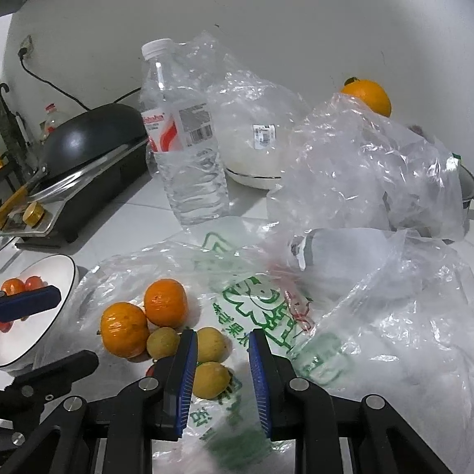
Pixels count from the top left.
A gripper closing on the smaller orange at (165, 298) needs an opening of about 0.035 meters.
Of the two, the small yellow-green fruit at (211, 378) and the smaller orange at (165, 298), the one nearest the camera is the small yellow-green fruit.
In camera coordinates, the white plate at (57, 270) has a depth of 0.294 meters.
